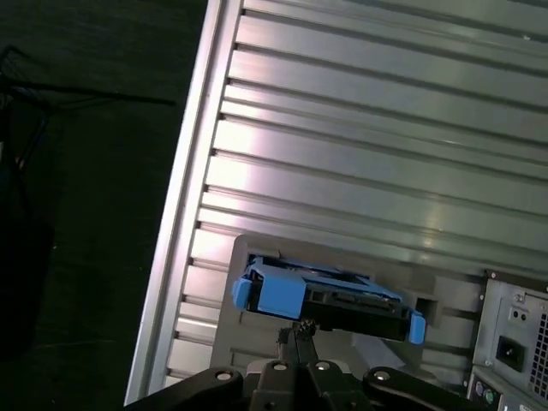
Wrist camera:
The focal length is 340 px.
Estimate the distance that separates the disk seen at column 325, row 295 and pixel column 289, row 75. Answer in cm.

25.1

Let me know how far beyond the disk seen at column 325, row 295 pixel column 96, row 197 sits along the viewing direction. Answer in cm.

92.7

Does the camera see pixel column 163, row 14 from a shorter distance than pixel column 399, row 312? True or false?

False.

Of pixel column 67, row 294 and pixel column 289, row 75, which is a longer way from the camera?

pixel column 67, row 294

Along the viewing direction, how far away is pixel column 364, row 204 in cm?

36.2

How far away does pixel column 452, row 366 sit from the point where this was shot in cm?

35.9

